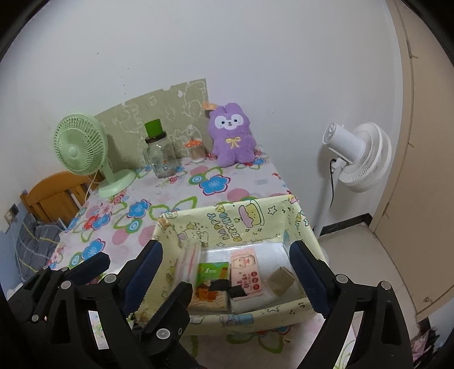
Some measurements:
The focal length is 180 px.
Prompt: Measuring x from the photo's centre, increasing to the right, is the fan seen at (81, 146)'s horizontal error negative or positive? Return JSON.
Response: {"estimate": "negative"}

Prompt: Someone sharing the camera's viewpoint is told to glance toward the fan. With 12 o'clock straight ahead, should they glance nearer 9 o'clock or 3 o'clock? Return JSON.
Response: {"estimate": "9 o'clock"}

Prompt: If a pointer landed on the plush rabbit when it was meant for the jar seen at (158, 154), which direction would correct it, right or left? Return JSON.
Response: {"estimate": "left"}

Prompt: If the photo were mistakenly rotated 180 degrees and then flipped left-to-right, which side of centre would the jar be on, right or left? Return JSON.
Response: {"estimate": "left"}

